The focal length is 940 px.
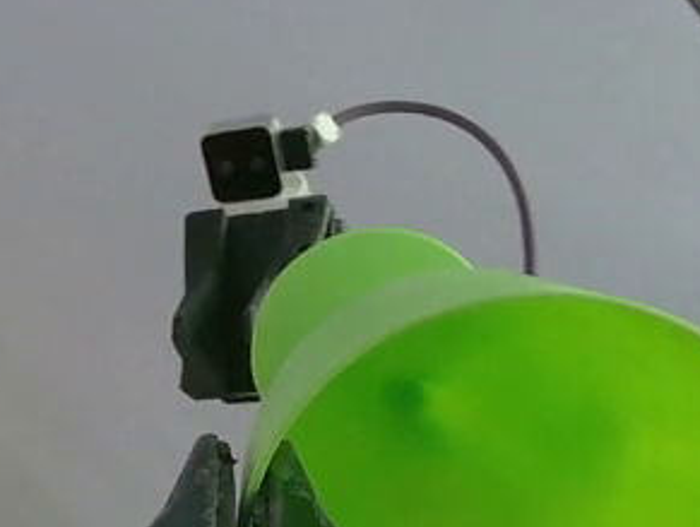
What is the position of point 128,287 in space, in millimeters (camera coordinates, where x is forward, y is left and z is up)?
(814, 196, -21)

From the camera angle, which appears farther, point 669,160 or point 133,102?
point 669,160

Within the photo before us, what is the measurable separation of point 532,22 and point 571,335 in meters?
0.723

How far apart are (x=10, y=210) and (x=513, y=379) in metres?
0.672

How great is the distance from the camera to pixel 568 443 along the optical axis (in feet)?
0.620

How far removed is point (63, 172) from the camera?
0.785 m

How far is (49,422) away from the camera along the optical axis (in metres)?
0.819

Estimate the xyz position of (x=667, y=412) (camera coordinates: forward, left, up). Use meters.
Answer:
(0.170, -0.055, -0.026)

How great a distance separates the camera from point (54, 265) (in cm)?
79.6

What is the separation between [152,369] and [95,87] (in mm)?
250

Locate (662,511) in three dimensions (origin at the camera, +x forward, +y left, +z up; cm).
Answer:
(17.3, -5.6, -4.5)

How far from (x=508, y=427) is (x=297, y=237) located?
0.921 feet

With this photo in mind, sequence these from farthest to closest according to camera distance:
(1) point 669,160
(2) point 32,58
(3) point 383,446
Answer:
(1) point 669,160 > (2) point 32,58 > (3) point 383,446

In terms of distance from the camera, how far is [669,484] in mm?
173

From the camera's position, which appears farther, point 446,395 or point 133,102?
point 133,102

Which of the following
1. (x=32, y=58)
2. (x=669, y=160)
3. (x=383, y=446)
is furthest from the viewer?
(x=669, y=160)

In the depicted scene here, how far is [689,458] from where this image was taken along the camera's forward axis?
169 millimetres

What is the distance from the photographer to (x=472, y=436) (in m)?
0.204

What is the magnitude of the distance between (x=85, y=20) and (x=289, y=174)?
343 mm

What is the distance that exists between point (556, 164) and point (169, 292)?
0.367 m

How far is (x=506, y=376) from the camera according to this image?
0.196 m

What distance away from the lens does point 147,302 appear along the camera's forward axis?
0.820 m

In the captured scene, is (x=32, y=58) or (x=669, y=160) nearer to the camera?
(x=32, y=58)
